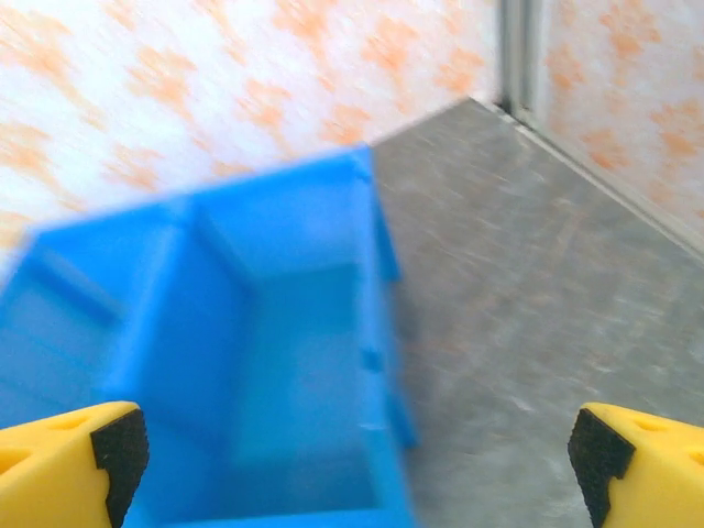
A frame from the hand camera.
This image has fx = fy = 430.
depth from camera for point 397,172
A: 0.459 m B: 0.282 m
A
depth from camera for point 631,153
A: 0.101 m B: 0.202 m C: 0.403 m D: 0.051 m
C
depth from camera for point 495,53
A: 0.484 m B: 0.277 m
A
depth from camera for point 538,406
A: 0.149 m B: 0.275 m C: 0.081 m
B
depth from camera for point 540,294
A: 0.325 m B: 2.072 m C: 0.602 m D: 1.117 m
A
